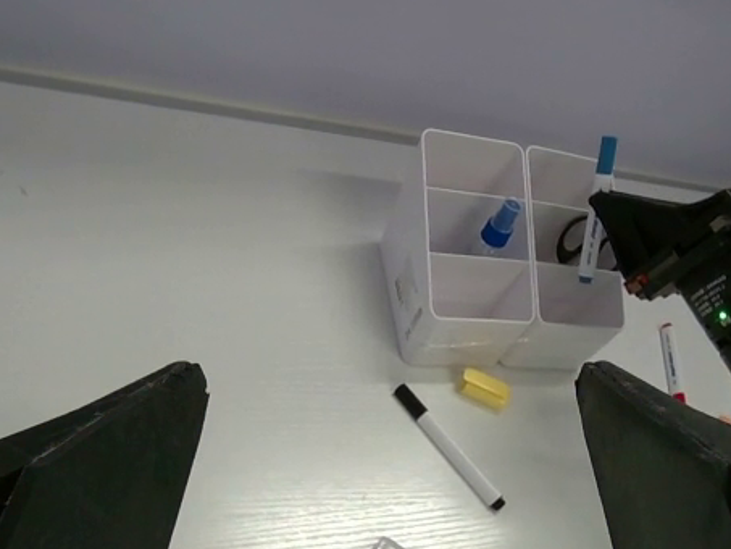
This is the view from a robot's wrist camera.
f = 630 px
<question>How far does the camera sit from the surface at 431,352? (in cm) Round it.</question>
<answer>About 51 cm.</answer>
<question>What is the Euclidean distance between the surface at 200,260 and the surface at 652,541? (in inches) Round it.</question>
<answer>About 19 in.</answer>
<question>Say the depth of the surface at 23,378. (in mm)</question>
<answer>About 425 mm.</answer>
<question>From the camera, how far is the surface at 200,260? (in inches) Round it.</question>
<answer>About 21 in.</answer>
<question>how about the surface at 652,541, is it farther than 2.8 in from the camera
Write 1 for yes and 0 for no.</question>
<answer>1</answer>
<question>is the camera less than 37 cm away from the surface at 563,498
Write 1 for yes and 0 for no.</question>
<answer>0</answer>
